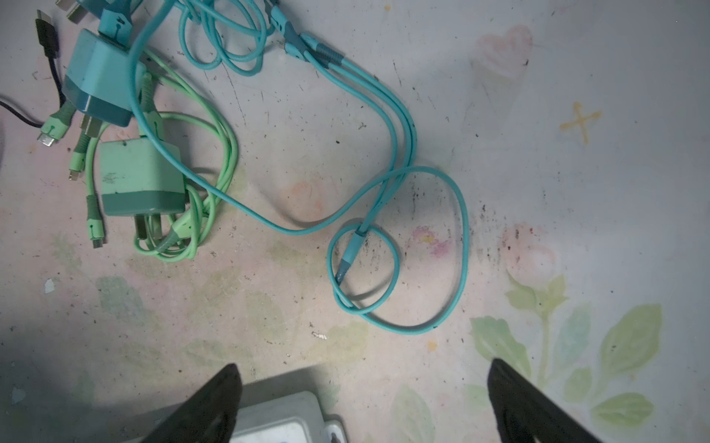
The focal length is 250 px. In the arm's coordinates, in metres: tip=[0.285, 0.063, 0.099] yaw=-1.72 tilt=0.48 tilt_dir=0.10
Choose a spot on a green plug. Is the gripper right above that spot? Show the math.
Green plug: pixel (94, 223)
Going straight down, the gripper lands at: (372, 311)
Offset right in the picture: about -0.216 m
Offset up in the picture: about 0.058 m
Picture right, in the arm's axes = (cos(yaw), sin(yaw)) = (cos(-1.72), sin(-1.72)) = (-0.149, -0.989)
Picture up, in the arm's axes = (-sin(yaw), cos(yaw)) = (0.989, -0.149)
Move = offset right * picture right + offset up * picture up = -0.216 * (-0.149, -0.989) + 0.058 * (0.989, -0.149) = (0.090, 0.205) m
Goal = tip + move = (0.285, 0.063) + (0.090, 0.205) = (0.375, 0.268) m
Length of the move = sqrt(0.090^2 + 0.205^2) = 0.224 m
Lined up (within 0.02 m)? 0.224 >= 0.02, so no
